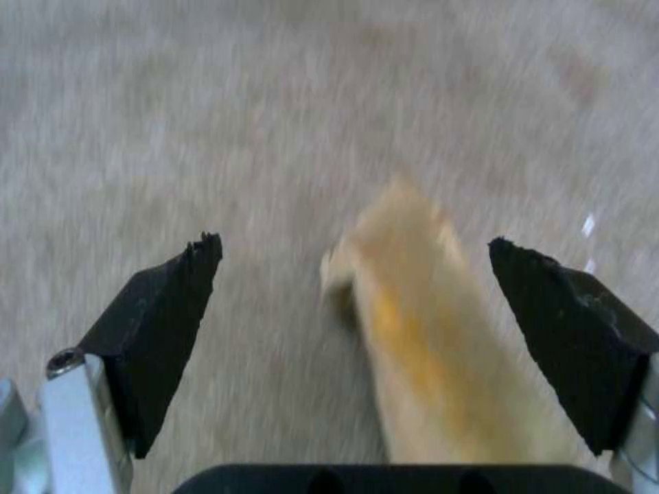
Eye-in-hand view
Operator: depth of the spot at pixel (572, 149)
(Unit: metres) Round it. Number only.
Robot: 0.33
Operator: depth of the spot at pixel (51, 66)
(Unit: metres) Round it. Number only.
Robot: 0.26
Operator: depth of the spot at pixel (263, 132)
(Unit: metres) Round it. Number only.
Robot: 0.27
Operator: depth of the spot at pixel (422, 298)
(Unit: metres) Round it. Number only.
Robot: 0.23
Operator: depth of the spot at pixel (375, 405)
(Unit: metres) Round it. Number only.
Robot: 0.19
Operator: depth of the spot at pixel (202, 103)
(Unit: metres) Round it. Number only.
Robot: 0.27
